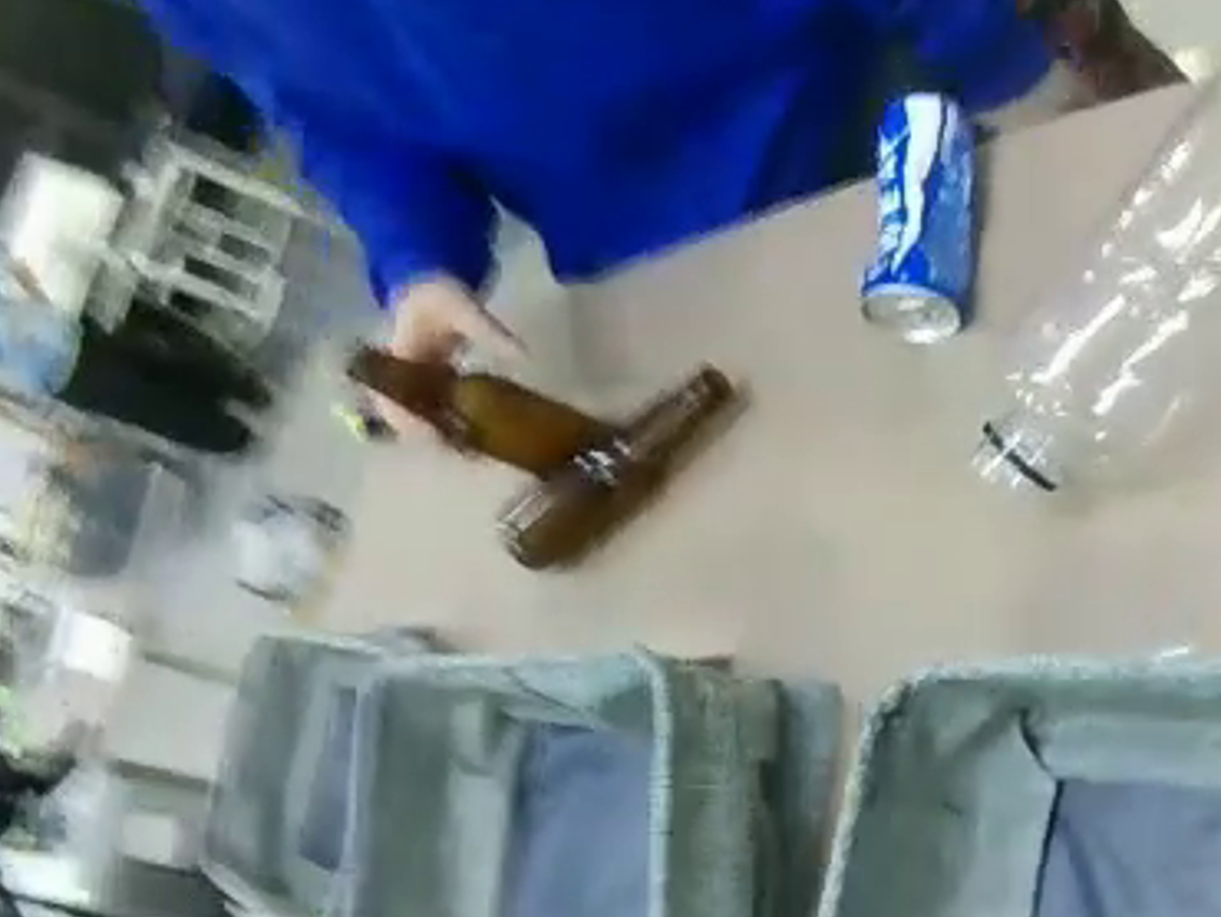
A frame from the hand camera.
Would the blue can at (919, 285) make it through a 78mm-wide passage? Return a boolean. True
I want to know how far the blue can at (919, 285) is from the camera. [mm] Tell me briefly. 573mm or so.
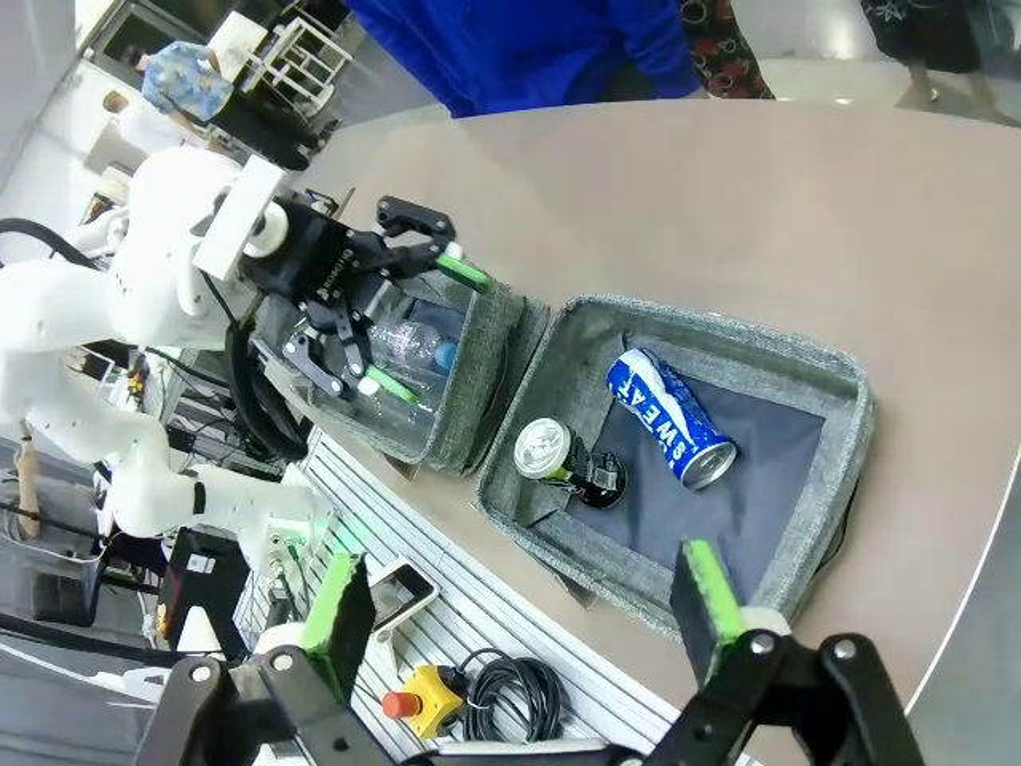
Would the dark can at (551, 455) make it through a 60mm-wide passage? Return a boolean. True
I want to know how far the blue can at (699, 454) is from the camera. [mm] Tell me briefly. 427mm or so.
